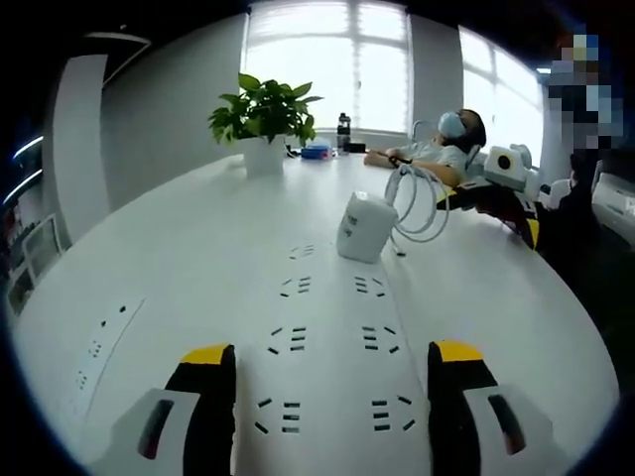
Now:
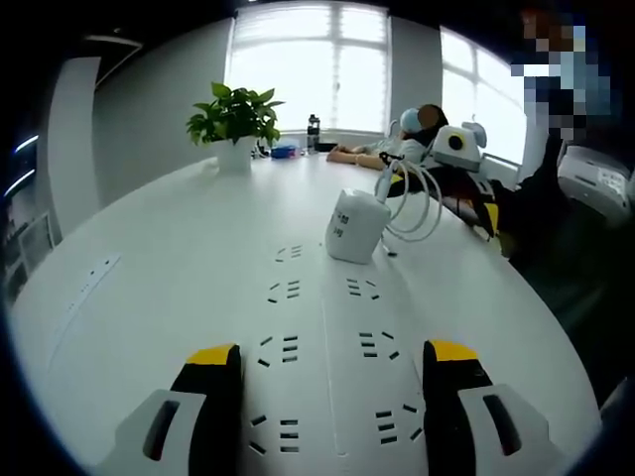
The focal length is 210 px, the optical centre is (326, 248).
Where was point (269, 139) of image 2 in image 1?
[303, 138]
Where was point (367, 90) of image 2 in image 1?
[389, 89]
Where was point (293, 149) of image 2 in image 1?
[325, 149]
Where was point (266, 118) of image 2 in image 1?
[301, 115]
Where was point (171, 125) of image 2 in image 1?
[184, 122]
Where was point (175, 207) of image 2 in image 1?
[206, 221]
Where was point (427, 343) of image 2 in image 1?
on the gripper
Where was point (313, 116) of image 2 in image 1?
[343, 115]
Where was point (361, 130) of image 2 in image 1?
[383, 130]
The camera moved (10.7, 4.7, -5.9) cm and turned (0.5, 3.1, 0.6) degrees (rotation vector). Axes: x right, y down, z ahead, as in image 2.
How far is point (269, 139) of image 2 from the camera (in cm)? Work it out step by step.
In image 1: (303, 138)
Lens distortion: too large to triangulate
Estimated depth ≈ 76.9 cm
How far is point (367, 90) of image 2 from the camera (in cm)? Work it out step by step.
In image 1: (389, 89)
Lens distortion: too large to triangulate
Estimated depth ≈ 176.5 cm
